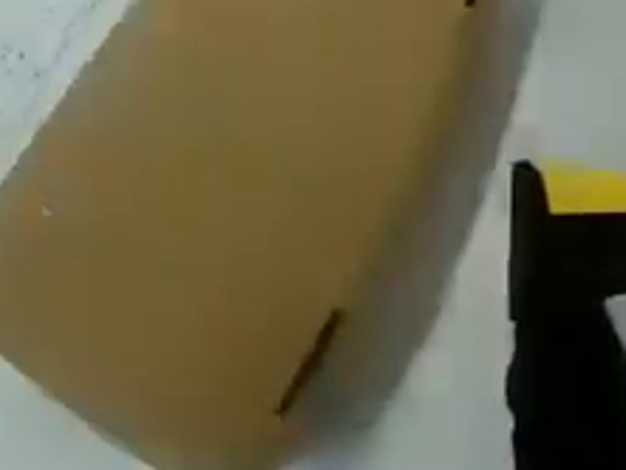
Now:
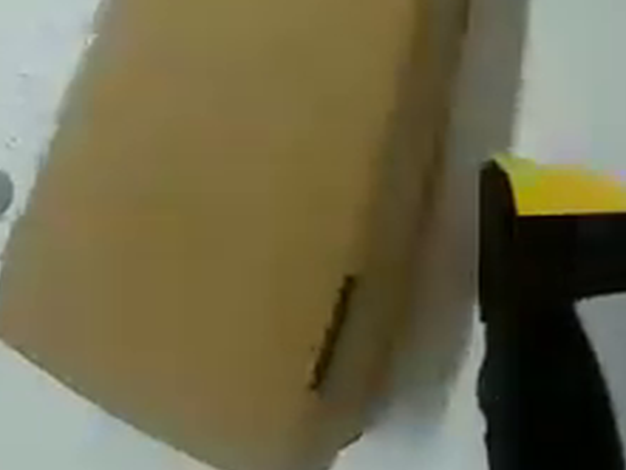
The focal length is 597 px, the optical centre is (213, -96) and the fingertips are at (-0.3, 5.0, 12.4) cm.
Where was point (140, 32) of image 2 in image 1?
[159, 44]
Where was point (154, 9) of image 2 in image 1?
[186, 27]
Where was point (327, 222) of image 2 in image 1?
[322, 264]
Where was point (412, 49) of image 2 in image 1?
[434, 120]
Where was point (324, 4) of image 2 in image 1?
[358, 64]
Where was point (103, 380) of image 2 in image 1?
[62, 372]
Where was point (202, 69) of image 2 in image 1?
[227, 97]
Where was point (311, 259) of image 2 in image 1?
[308, 291]
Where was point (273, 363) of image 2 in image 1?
[239, 386]
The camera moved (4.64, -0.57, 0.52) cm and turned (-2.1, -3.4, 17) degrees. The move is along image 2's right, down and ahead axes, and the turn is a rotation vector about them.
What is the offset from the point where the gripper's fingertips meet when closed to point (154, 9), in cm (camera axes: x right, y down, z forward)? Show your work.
In image 1: (186, 27)
Lens distortion: small
Corrected for the turn = (186, 27) rotated by (2.1, 3.4, -17) degrees = (255, 2)
Shift in x = 255 - 154 = 101 px
Pixels from centre = 255 - 213 = 42 px
Depth = (focal length * move right - pixels from centre * move ahead) / shift = (597 * 4.64 - 42 * 0.52) / 101 = (2770.08 - 21.84) / 101 = 2748.24 / 101 = 27.2 cm
Right of the camera = (x - centre x) * depth / focal length = (154 - 213) * 27.2 / 597 = -2.7 cm
Down from the camera = (y - centre y) * depth / focal length = (9 - (-96)) * 27.2 / 597 = 4.8 cm
From the fingertips = (right, down, depth) - fingertips = (-2.7, 4.8, 27.2) - (-0.3, 5.0, 12.4) = (-2.4, -0.2, 14.8) cm
Is that point where the fingertips would close? no
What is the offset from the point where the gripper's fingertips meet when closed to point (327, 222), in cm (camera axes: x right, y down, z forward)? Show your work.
In image 1: (322, 264)
Lens distortion: too large to triangulate
Depth by eye: about 16.7 cm
Right of the camera: about 3.6 cm
Down from the camera: about 10.1 cm
From the fingertips = (right, down, depth) - fingertips = (3.6, 10.1, 16.7) - (-0.3, 5.0, 12.4) = (3.9, 5.1, 4.3) cm
Is that point where the fingertips would close? no
